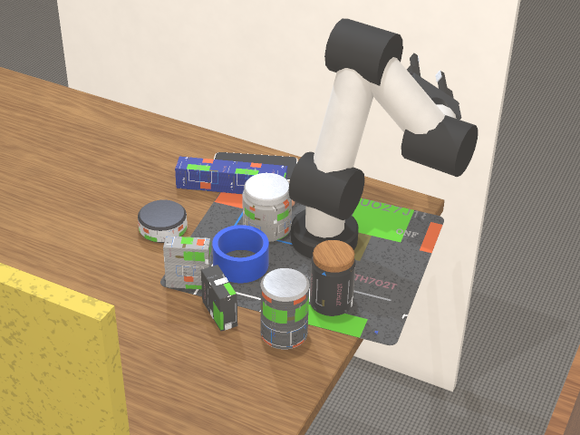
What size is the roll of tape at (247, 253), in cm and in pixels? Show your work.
Actual span: about 9.0 cm
Edge pixels: (213, 253), (267, 253)
Span in the image = 267 - 213 = 54 px
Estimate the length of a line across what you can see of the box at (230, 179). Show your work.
Actual span: about 5.7 cm
Edge pixels: (229, 192), (232, 161)
Span in the image = sqrt((232 - 229)^2 + (192 - 161)^2) = 31 px
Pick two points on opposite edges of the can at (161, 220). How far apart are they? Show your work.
Actual span: about 8.3 cm
Edge pixels: (138, 222), (186, 219)
Span in the image = sqrt((186 - 138)^2 + (222 - 219)^2) = 48 px
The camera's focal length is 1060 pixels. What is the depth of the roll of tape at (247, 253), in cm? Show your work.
Distance from the camera = focal length * actual span / span in the image = 1060 * 9.0 / 54 = 176.7 cm
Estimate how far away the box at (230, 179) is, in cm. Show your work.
Distance from the camera = focal length * actual span / span in the image = 1060 * 5.7 / 31 = 194.9 cm
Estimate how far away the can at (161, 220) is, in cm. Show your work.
Distance from the camera = focal length * actual span / span in the image = 1060 * 8.3 / 48 = 183.3 cm
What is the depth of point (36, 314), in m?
0.892
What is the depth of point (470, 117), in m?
2.172
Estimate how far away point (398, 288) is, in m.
1.760
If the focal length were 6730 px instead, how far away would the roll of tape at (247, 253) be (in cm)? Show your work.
Distance from the camera = focal length * actual span / span in the image = 6730 * 9.0 / 54 = 1121.7 cm
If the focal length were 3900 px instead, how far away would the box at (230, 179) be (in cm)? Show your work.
Distance from the camera = focal length * actual span / span in the image = 3900 * 5.7 / 31 = 717.1 cm
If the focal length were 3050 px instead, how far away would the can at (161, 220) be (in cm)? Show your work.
Distance from the camera = focal length * actual span / span in the image = 3050 * 8.3 / 48 = 527.4 cm
